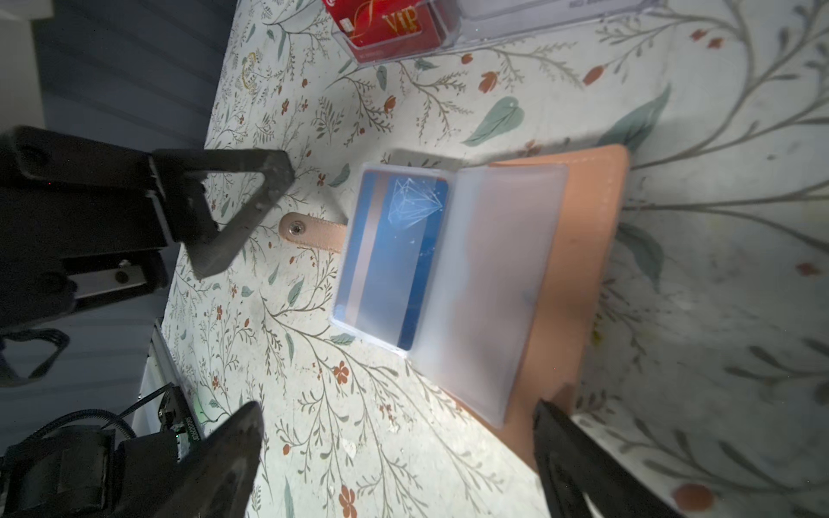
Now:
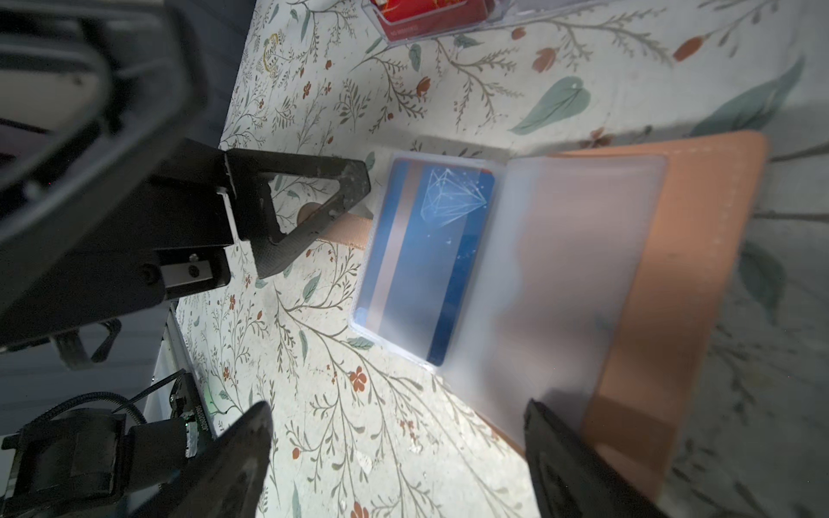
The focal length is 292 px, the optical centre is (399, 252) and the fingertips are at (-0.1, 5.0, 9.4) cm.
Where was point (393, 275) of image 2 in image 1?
[366, 274]
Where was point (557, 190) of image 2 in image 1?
[494, 194]
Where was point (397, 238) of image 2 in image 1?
[369, 240]
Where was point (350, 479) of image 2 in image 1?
[337, 465]
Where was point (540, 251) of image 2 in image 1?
[483, 244]
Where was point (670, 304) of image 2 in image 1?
[572, 280]
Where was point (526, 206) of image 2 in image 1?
[472, 208]
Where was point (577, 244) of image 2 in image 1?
[508, 237]
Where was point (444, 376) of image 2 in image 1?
[413, 359]
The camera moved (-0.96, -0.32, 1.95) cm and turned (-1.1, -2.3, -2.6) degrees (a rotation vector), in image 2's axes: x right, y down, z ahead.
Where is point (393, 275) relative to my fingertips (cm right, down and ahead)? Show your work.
Match in image 1: (366, 274)
Lens distortion: small
With the camera's turn undone = (366, 274) rotated by (1.1, 2.3, 2.6) degrees = (377, 267)
Parallax in x = 377 - 393 = -16 px
Pixels from centre = 377 - 399 = -22 px
Depth = (focal length * move right - pixels from centre * move ahead) / parallax = (292 * (-0.96) - (-22) * 1.95) / (-16) = (-280.32 - (-42.9)) / (-16) = -237.42 / (-16) = 14.8 cm
Right of the camera = (x - centre x) * depth / focal length = (393 - 399) * 14.8 / 292 = -0.3 cm
Down from the camera = (y - centre y) * depth / focal length = (275 - 252) * 14.8 / 292 = 1.2 cm
From the fingertips = (right, down, depth) - fingertips = (-0.3, 1.2, 14.8) - (-0.1, 5.0, 9.4) = (-0.2, -3.8, 5.4) cm
Would closing now pinch that exact spot? no
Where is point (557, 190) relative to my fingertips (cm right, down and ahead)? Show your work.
Match in image 1: (494, 194)
Lens distortion: small
With the camera's turn undone = (494, 194) rotated by (1.1, 2.3, 2.6) degrees = (510, 192)
Parallax in x = 510 - 557 = -47 px
Pixels from centre = 510 - 399 = 111 px
Depth = (focal length * move right - pixels from centre * move ahead) / parallax = (292 * (-0.96) - 111 * 1.95) / (-47) = (-280.32 - 216.45) / (-47) = -496.77 / (-47) = 10.6 cm
Right of the camera: about 5.8 cm
Down from the camera: about -2.1 cm
From the fingertips = (right, down, depth) - fingertips = (5.8, -2.1, 10.6) - (-0.1, 5.0, 9.4) = (5.9, -7.1, 1.2) cm
Would closing now pinch that exact spot? no
